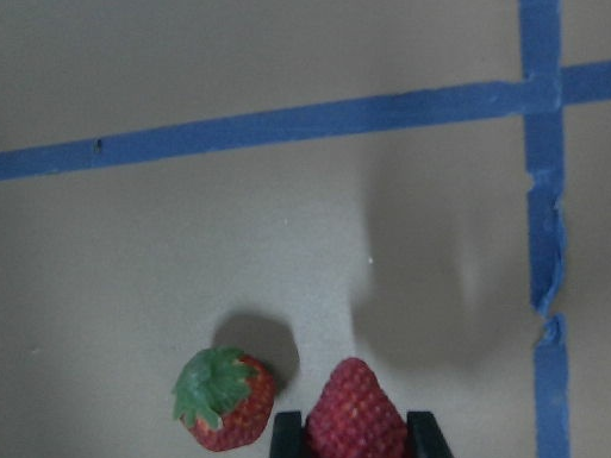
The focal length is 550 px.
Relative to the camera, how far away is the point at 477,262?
161mm

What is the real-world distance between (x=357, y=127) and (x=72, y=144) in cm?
9.8

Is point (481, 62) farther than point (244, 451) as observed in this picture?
No

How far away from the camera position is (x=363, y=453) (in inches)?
5.38

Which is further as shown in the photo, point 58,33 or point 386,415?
point 58,33

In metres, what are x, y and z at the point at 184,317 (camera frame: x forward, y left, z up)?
(0.194, 0.043, -0.031)

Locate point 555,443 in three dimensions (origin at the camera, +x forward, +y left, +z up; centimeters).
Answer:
(16.8, -7.7, -6.6)

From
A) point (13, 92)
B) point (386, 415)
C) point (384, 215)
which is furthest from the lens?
point (13, 92)

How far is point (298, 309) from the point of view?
0.181m

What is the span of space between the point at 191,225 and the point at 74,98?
5.7 centimetres

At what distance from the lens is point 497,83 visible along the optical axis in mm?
149

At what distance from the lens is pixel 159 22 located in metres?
0.171

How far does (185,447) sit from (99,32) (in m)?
0.150

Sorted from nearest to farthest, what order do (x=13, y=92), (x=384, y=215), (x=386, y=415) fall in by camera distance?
(x=386, y=415), (x=384, y=215), (x=13, y=92)

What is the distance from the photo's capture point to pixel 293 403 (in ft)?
0.625

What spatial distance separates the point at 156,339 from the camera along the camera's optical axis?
20.0cm

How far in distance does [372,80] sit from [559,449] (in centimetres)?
12.6

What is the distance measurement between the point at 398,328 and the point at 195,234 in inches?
2.87

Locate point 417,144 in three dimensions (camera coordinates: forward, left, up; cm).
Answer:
(15.8, -3.2, 2.4)

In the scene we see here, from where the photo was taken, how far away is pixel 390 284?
0.558 ft

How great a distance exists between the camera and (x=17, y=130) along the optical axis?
0.638ft

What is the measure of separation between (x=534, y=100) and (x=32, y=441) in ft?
0.752
